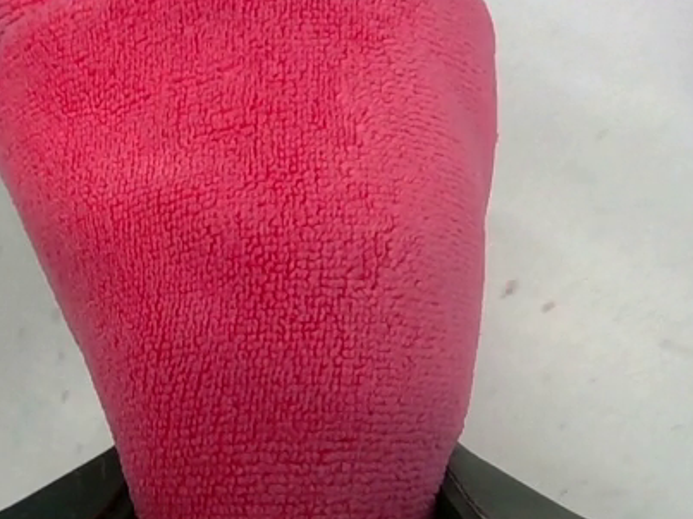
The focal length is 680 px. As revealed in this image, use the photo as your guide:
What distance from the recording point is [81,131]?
3.81 inches

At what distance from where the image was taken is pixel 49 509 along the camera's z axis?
3.12 inches

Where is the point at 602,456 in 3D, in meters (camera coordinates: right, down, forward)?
(0.094, 0.072, 0.247)

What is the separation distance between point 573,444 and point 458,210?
173 mm

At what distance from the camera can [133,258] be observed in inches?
3.70

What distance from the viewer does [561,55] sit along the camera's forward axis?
0.26 m

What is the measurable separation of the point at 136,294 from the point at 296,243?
24 millimetres

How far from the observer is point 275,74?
0.10 meters

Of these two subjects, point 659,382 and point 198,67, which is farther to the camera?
point 659,382

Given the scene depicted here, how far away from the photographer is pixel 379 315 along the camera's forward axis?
0.312 ft

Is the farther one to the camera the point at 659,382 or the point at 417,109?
the point at 659,382

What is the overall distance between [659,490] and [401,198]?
204 millimetres

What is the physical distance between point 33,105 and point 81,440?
180mm

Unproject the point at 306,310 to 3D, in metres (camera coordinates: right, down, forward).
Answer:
(-0.005, 0.007, 0.093)

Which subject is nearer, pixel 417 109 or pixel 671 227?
pixel 417 109

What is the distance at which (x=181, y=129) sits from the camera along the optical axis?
9.6cm

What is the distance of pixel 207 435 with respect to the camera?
91 mm

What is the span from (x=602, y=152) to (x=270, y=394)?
0.20 m

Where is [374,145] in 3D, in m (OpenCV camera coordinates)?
(0.004, -0.016, 0.099)

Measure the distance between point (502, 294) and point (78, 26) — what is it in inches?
7.37

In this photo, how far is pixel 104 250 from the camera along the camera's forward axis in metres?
0.10
